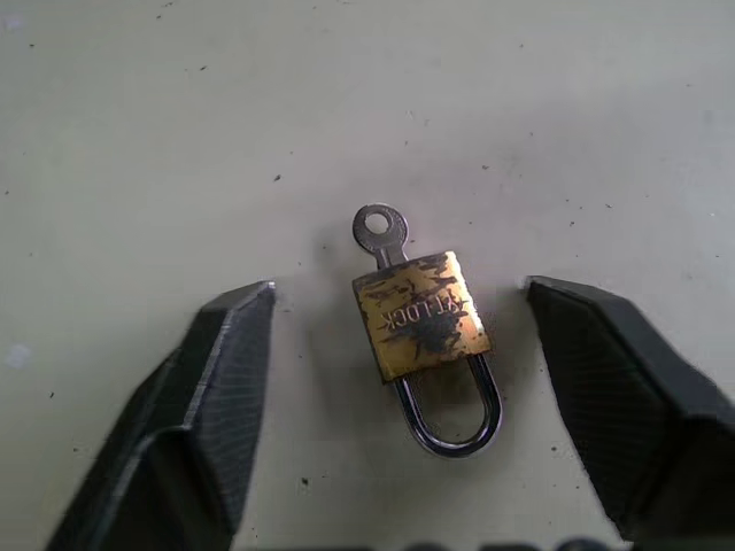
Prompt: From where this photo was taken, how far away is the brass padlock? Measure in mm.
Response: 90

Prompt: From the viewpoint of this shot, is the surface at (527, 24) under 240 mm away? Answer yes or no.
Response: Yes.

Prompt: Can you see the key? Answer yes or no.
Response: Yes.

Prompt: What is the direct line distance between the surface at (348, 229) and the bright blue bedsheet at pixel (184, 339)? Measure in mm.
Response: Bright blue bedsheet not found.

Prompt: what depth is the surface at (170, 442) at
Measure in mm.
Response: 59

